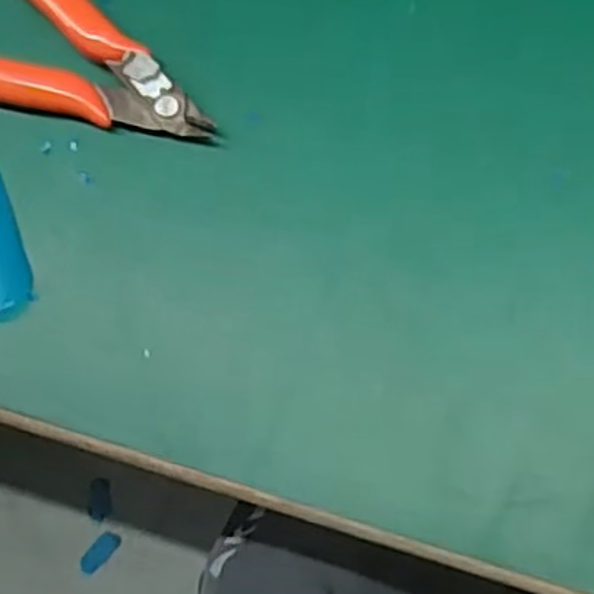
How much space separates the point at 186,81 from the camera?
0.280 metres

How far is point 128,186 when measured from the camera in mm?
278

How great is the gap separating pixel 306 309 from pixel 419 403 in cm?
4.6

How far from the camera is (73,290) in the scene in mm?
272

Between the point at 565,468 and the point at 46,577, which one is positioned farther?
the point at 46,577

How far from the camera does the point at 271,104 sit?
282mm

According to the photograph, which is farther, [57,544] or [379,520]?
[57,544]

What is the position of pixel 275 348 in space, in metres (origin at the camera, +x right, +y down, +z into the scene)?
(-0.006, 0.016, 0.260)

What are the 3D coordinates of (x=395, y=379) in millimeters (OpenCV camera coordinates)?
(31, 25, 254)

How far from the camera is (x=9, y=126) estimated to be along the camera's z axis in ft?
0.944

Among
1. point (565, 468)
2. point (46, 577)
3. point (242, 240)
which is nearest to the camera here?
point (565, 468)

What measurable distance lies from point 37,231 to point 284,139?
0.282ft

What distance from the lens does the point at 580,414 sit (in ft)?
0.809

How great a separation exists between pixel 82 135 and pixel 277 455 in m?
0.125

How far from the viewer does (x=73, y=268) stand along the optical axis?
27.3cm

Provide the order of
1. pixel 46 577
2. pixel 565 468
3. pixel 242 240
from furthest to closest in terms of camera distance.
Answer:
1. pixel 46 577
2. pixel 242 240
3. pixel 565 468

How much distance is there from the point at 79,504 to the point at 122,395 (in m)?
0.815

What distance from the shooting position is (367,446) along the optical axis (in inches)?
9.85

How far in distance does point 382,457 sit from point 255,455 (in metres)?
0.039

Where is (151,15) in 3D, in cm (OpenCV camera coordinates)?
(-4.9, -9.5, 28.6)

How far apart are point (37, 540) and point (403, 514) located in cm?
88.2

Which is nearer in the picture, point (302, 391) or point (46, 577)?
point (302, 391)

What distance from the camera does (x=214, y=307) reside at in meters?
0.265
